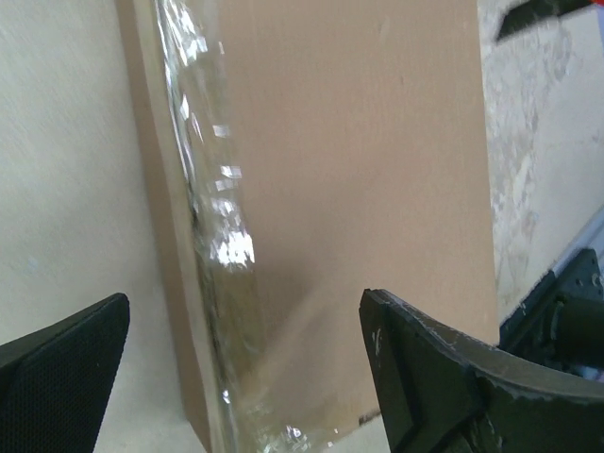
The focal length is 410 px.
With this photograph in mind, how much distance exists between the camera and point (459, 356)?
8.9 centimetres

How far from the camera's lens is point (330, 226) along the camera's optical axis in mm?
174

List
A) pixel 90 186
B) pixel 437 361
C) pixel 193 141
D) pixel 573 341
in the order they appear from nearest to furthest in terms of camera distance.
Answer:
pixel 437 361 → pixel 193 141 → pixel 90 186 → pixel 573 341

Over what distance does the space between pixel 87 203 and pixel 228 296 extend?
3.24 inches

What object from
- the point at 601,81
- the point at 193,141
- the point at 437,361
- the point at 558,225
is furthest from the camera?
the point at 601,81

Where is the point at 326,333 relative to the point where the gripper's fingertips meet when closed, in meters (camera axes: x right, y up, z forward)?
(0.029, -0.020, 0.028)

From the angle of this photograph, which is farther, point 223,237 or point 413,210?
point 413,210

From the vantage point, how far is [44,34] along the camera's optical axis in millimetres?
162

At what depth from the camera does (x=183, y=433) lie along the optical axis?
20.4cm

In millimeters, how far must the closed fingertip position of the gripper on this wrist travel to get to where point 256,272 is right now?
11

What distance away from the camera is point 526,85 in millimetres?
386

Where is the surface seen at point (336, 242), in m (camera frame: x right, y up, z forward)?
(0.014, -0.007, 0.177)

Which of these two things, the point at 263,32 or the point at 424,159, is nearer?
the point at 263,32

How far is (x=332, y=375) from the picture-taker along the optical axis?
0.585 feet

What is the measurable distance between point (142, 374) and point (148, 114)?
12.6 cm

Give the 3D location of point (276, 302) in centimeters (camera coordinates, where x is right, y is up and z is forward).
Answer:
(-1.0, -3.0, 16.1)

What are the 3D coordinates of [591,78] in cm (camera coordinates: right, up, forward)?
(31.5, 16.1, 46.5)

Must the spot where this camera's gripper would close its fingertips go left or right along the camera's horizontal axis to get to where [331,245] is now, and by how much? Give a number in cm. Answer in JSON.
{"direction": "right", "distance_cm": 3.1}

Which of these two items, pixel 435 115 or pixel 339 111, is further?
pixel 435 115

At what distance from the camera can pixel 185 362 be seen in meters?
0.200

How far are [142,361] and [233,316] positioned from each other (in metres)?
0.073

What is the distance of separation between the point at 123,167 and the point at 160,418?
125mm

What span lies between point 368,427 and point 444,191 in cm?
17.1

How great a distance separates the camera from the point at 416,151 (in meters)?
0.204

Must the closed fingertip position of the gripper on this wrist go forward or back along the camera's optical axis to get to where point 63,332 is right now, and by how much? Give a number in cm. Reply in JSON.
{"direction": "back", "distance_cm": 5.3}

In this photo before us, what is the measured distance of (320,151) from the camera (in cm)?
17.0

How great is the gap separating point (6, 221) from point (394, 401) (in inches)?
6.36
